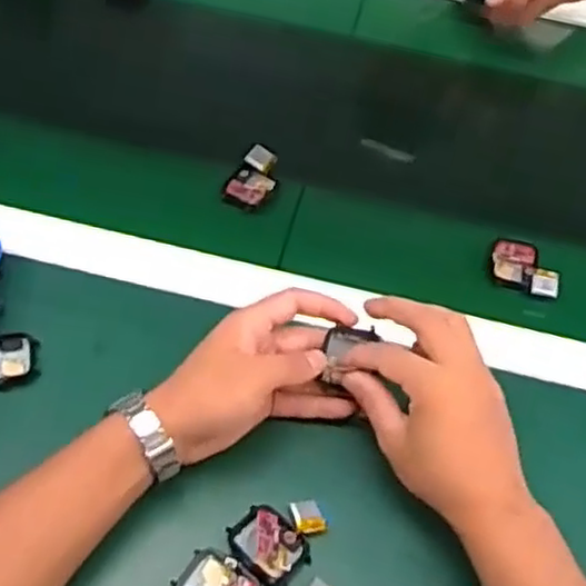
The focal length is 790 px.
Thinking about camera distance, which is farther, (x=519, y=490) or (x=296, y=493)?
(x=296, y=493)

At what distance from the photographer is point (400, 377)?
1.520ft

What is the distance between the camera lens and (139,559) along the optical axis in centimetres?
45.4

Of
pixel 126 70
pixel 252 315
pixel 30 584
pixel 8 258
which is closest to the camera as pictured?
pixel 30 584

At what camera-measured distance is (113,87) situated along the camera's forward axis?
807 millimetres

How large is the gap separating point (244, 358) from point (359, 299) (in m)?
0.094

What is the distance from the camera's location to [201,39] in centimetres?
80.1

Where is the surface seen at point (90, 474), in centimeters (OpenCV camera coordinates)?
(-11.3, 10.1, 43.8)

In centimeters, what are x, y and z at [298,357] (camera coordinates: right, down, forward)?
(0.3, 4.0, 48.6)

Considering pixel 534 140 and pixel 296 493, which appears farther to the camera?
pixel 534 140

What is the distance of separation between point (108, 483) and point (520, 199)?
1.933 feet

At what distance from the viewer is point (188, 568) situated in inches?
17.93

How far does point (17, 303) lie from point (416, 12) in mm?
509

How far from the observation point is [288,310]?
0.496m

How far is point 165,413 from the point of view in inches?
17.82

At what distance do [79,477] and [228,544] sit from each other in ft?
0.320

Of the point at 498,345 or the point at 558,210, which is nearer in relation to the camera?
the point at 498,345

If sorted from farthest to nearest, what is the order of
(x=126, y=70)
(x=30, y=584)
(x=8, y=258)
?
(x=126, y=70) > (x=8, y=258) > (x=30, y=584)

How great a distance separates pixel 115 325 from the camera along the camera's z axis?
58.0cm

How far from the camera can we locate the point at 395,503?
496 mm

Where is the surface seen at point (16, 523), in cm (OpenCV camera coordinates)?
(-14.8, 12.3, 41.9)

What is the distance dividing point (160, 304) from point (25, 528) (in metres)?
0.213

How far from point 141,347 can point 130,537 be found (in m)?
0.165
